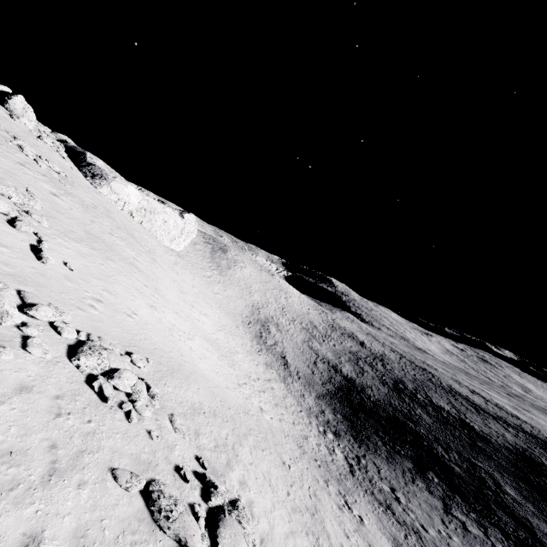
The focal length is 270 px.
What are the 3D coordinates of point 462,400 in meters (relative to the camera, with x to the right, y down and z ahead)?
(46.59, 31.24, 67.31)

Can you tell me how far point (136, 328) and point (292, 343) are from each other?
1737 inches

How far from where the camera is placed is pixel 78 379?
9.97 metres

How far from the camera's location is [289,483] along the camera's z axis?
17.3 m

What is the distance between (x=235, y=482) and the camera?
12.5 metres

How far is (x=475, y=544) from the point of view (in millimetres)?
23344

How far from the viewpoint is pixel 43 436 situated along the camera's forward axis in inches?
283

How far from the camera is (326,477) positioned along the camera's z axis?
75.2 ft

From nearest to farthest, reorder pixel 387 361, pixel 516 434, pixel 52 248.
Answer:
pixel 52 248 < pixel 516 434 < pixel 387 361

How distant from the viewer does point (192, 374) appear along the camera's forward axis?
19484 millimetres

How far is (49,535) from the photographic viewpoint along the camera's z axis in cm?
548

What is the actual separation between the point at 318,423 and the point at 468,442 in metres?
29.4

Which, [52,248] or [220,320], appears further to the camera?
[220,320]

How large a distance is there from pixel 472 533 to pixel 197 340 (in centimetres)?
3055

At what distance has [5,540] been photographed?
4.94m

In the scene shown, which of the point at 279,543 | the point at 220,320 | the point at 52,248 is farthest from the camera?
the point at 220,320

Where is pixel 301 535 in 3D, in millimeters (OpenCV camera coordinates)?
(1285, 12122, 12656)

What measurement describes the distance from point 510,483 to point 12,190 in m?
61.3

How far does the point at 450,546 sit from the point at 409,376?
53.2 m

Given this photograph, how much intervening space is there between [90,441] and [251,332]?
145 ft

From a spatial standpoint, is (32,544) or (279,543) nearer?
(32,544)

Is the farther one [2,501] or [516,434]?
[516,434]

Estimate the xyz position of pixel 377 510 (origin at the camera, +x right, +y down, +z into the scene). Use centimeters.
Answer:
(831, 1898, 2189)
